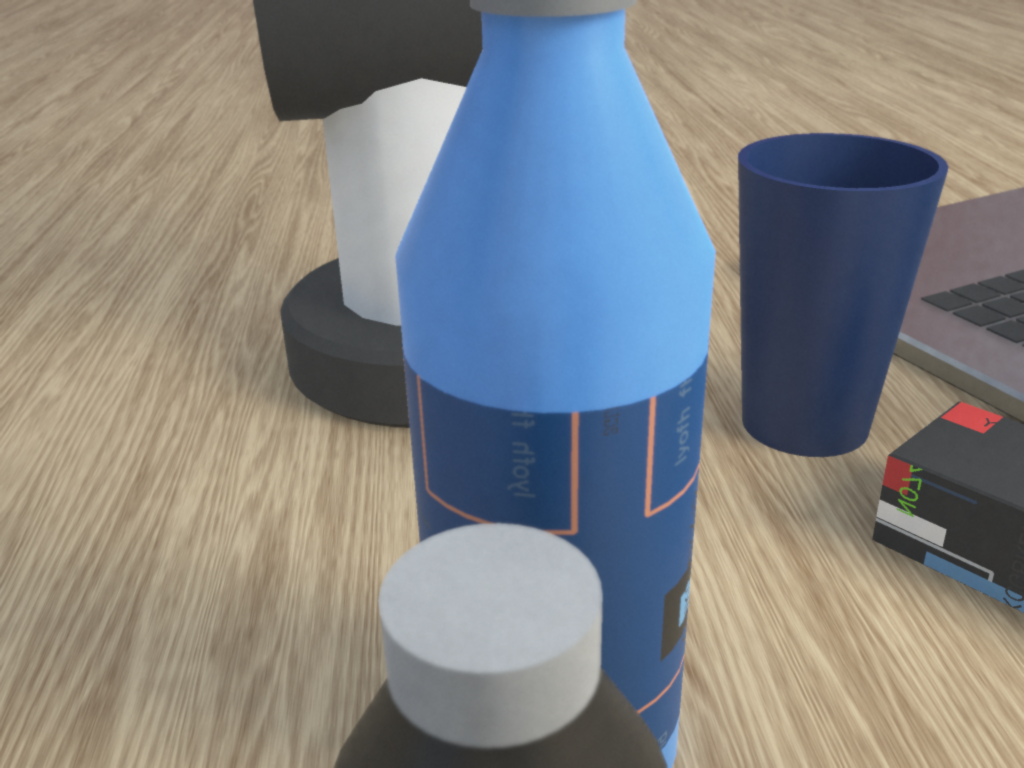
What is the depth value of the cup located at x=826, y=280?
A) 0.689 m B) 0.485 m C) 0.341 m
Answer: C
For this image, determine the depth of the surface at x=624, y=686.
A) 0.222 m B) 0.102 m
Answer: A
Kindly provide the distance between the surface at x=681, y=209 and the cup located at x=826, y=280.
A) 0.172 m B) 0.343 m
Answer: A
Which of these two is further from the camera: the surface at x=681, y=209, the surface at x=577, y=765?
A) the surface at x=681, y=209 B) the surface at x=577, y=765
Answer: A
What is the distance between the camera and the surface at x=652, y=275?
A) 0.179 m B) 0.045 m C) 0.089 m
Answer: A
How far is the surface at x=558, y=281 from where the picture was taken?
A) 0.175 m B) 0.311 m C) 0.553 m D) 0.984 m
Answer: A
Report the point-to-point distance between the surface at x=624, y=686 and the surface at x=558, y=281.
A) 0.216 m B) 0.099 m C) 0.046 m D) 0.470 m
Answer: B
